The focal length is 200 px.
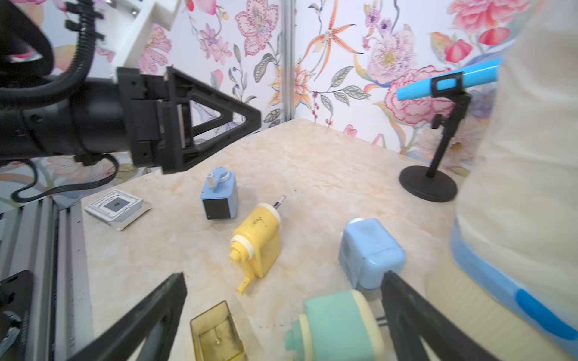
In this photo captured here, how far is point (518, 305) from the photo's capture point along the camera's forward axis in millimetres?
168

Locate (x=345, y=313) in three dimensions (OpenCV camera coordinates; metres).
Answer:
(0.060, 0.126, 0.193)

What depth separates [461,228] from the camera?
21.4cm

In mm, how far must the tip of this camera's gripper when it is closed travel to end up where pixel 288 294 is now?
222

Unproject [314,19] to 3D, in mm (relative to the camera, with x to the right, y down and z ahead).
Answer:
(102, -454, 641)

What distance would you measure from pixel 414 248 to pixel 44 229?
679 mm

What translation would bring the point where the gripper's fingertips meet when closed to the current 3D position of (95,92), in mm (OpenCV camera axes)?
(-128, -102, 42)

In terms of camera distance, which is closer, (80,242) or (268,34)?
(80,242)

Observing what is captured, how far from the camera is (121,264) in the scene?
0.327m

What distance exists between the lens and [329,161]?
58.1cm

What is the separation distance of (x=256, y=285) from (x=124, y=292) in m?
0.190

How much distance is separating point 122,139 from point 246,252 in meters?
0.180

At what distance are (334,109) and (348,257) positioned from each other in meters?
0.528

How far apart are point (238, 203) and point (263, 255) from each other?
18.0cm

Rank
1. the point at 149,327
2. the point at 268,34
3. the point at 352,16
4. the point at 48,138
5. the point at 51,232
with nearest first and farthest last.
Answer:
the point at 149,327 < the point at 48,138 < the point at 51,232 < the point at 352,16 < the point at 268,34

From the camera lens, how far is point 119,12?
148 millimetres

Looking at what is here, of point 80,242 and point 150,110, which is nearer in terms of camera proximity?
point 150,110

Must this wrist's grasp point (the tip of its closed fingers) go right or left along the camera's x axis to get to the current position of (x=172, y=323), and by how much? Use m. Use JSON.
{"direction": "left", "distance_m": 0.048}

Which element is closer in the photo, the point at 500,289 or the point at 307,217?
the point at 500,289

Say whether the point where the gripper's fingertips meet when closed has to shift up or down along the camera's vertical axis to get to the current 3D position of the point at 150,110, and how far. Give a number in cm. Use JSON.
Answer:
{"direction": "up", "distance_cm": 9.1}

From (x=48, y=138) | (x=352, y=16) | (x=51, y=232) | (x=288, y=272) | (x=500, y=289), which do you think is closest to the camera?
(x=48, y=138)

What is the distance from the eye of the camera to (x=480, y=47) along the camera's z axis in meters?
0.399

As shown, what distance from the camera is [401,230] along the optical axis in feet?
1.234

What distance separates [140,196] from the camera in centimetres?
45.9

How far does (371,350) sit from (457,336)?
14.8 cm

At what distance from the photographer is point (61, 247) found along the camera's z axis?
36.9cm

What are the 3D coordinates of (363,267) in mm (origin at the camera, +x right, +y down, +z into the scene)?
(102, 112, 254)
